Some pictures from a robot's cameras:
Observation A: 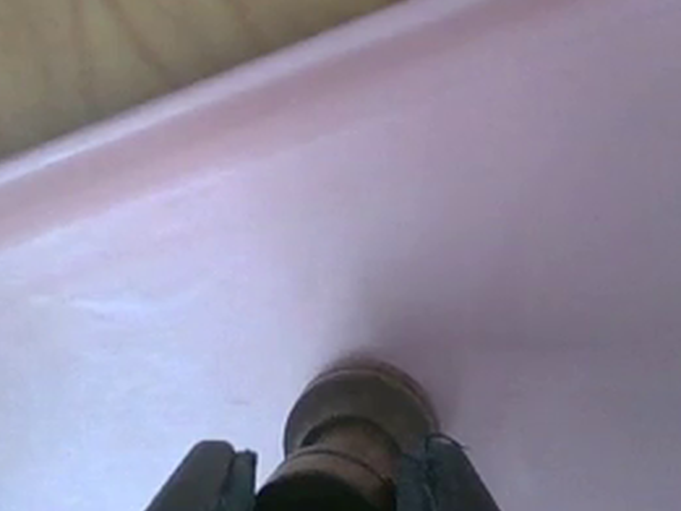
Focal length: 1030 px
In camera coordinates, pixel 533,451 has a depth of 0.118 meters.
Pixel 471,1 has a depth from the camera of 0.102 meters.
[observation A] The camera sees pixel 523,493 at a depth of 0.118 meters.
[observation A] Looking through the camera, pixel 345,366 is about 0.119 meters away.
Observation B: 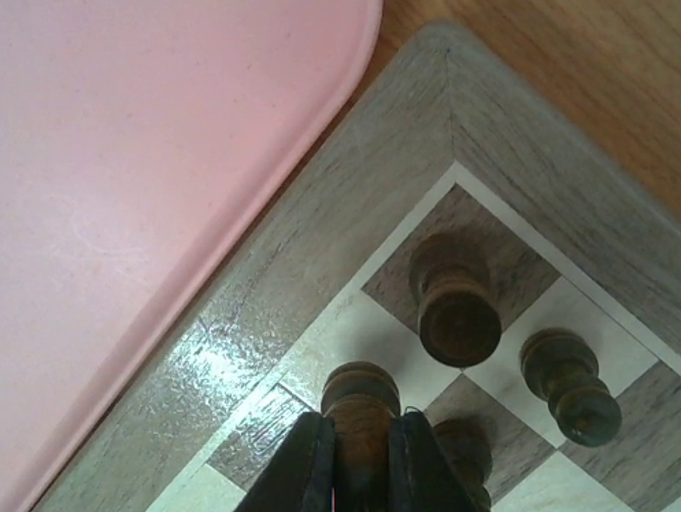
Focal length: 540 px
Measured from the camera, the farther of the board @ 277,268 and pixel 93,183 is pixel 93,183.
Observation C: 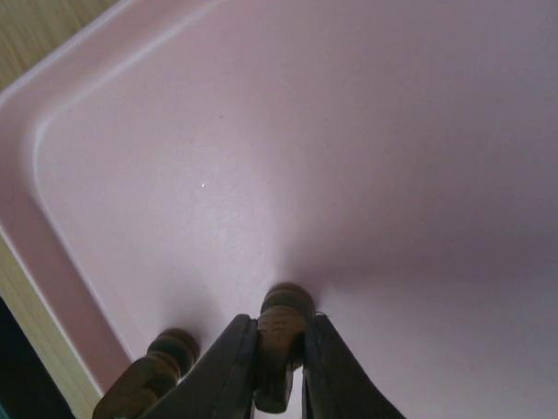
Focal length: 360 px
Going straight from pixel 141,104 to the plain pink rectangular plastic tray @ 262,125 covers 0.038 meters.
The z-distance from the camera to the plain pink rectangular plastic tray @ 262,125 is 0.101 meters.
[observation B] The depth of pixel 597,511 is 0.126 meters.
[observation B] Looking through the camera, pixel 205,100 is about 0.132 meters away.
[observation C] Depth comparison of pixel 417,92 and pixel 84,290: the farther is pixel 84,290.
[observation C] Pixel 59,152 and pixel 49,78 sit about 0.026 meters from each other.
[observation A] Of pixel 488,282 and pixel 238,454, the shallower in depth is pixel 238,454.
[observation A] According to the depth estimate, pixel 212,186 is 0.119 meters from the camera.
